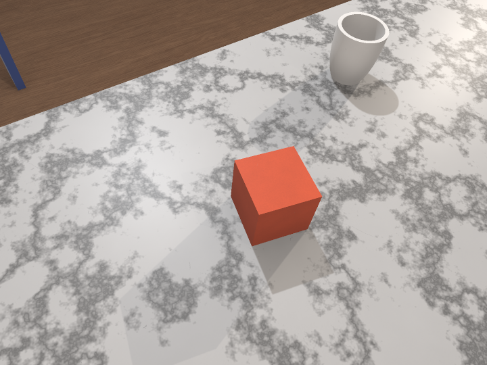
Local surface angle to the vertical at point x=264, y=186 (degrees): 90
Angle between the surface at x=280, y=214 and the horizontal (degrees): 90
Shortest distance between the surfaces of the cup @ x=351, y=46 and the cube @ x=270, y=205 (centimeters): 13.8
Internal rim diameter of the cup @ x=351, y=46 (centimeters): 4.2
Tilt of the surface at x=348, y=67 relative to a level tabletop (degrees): 83
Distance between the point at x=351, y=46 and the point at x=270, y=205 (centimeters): 19.5
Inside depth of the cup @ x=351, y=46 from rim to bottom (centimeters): 5.3
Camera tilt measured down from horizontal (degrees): 55
